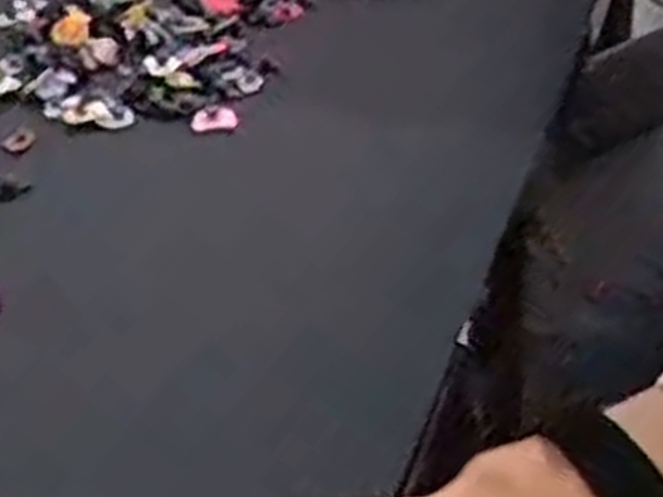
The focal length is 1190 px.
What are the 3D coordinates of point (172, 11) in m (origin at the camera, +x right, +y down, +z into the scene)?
(-0.129, -0.192, 0.956)

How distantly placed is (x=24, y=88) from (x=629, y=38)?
574 millimetres

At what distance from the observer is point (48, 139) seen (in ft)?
2.613

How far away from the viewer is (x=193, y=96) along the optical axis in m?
0.842

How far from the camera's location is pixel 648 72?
1.161 m

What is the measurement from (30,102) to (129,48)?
90 millimetres

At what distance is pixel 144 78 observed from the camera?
86.2 cm

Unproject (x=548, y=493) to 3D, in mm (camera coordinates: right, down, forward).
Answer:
(66, 74, 368)

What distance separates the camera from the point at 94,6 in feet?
3.166

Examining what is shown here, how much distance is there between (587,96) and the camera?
3.996 feet

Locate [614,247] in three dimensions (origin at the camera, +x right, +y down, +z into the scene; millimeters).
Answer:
(275, -2, 1164)

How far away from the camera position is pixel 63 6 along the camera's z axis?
970 mm

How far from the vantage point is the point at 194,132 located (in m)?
0.816

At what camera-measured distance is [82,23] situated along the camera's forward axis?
3.075ft
